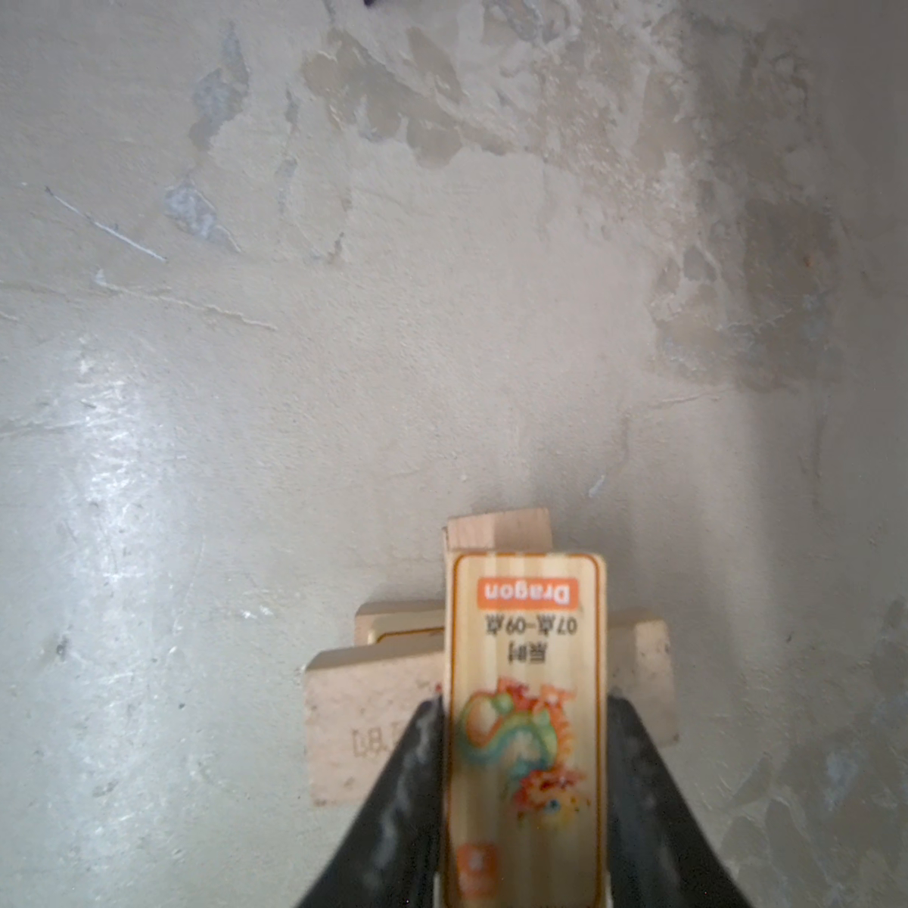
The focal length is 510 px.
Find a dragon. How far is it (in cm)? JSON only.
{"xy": [508, 716], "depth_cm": 8.9}
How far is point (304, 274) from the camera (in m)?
0.17
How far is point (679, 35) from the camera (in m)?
0.20
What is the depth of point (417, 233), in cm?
18.0
